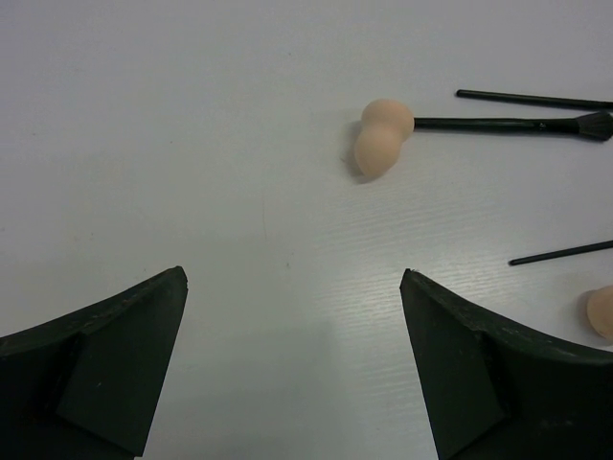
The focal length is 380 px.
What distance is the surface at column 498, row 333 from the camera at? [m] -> Roughly 0.08 metres.
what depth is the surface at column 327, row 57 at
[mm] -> Approximately 322 millimetres.
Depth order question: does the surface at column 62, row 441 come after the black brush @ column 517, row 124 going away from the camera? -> no
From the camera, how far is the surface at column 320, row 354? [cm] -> That's 25 centimetres.
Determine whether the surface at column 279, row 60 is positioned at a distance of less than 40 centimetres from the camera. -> yes
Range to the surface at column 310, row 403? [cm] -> Its depth is about 24 centimetres.
